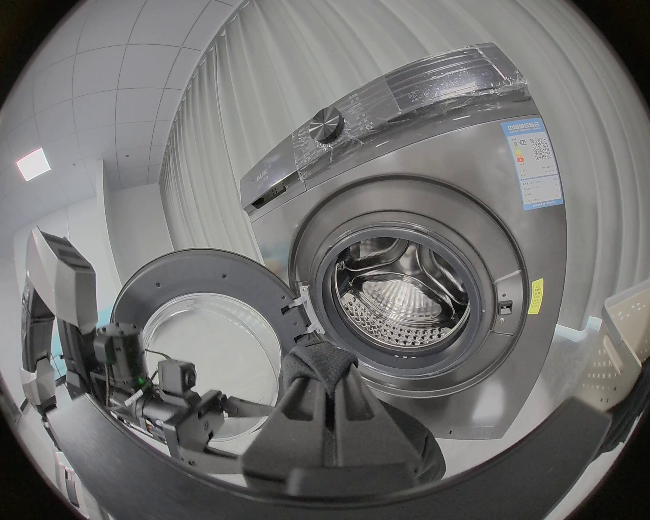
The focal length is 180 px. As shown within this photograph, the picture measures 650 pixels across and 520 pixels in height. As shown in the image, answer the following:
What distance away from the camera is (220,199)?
1261 millimetres

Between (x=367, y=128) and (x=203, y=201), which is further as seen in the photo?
(x=203, y=201)

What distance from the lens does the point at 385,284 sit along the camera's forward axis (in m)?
0.62

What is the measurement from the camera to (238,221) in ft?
3.92

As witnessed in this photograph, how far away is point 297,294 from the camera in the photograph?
1.414 feet

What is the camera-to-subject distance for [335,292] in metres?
0.45

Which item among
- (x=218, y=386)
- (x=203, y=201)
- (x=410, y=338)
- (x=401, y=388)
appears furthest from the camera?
(x=203, y=201)

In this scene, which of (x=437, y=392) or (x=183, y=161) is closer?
(x=437, y=392)

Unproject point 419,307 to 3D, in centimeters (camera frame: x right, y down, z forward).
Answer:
(32.2, 16.2, 55.2)

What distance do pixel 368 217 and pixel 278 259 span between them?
24.6 centimetres

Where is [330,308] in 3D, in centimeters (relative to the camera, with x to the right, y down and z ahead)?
(1.2, 11.8, 41.8)

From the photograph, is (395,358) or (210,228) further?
(210,228)

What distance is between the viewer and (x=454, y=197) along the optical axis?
0.19 meters

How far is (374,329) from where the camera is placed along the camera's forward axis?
48.5 cm

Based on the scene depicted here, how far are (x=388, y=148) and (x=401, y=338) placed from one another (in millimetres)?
450

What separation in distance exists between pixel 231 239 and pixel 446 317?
147.7cm

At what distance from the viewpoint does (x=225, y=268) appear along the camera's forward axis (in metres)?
0.32

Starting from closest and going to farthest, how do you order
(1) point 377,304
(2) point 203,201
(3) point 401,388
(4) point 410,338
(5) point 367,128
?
(5) point 367,128 < (3) point 401,388 < (4) point 410,338 < (1) point 377,304 < (2) point 203,201

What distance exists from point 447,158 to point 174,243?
13.762ft

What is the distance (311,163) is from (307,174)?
0.076ft

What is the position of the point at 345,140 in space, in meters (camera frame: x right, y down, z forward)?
(0.030, -0.179, 0.233)

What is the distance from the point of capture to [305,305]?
0.43 metres

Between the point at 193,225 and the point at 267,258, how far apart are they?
6.788 ft
